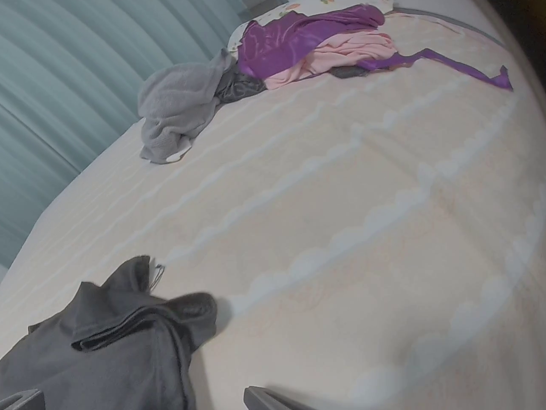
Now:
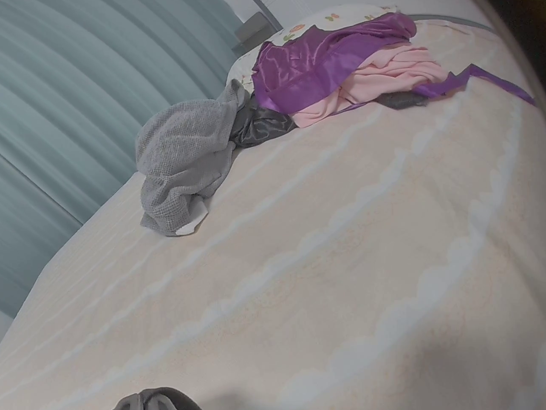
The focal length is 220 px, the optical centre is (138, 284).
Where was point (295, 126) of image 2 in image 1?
[265, 88]
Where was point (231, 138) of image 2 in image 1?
[216, 95]
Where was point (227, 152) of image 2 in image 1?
[211, 105]
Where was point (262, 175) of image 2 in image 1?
[232, 121]
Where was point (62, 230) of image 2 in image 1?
[60, 179]
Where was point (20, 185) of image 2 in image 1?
[19, 135]
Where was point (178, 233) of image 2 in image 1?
[167, 160]
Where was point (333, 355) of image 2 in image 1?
[248, 199]
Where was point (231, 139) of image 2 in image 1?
[216, 95]
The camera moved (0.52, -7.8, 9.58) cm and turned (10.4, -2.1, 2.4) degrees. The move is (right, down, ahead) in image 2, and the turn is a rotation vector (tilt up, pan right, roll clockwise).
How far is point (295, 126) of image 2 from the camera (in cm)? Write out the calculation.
In image 1: (265, 88)
Lens distortion: too large to triangulate
Estimated depth ≈ 21.4 cm
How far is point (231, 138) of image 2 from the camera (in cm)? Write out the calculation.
In image 1: (216, 95)
Lens distortion: too large to triangulate
Estimated depth ≈ 28.7 cm
